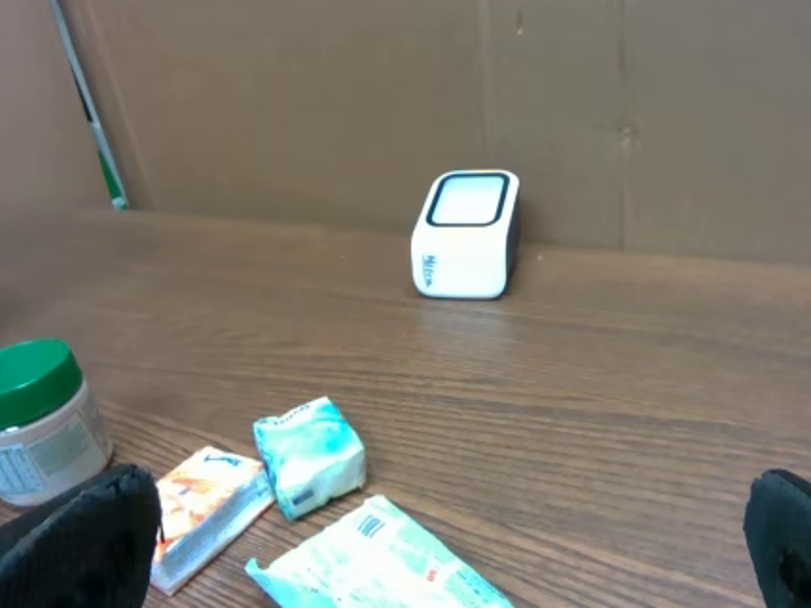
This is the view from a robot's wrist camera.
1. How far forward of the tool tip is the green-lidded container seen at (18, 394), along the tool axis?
Still 8.3 inches.
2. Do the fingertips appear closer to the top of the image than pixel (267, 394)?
No.
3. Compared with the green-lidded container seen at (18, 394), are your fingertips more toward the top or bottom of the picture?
The fingertips are nearer the bottom of the picture than the green-lidded container seen at (18, 394).
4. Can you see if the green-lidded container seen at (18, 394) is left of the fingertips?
yes
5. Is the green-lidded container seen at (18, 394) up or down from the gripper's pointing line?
Move the gripper down.
